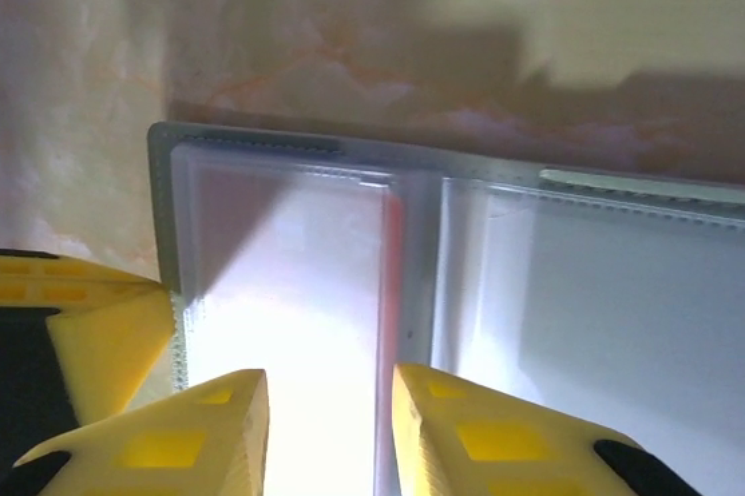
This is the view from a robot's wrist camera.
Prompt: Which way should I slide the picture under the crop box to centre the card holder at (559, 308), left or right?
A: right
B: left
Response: B: left

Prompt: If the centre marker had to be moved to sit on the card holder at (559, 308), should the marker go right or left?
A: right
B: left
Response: A: right

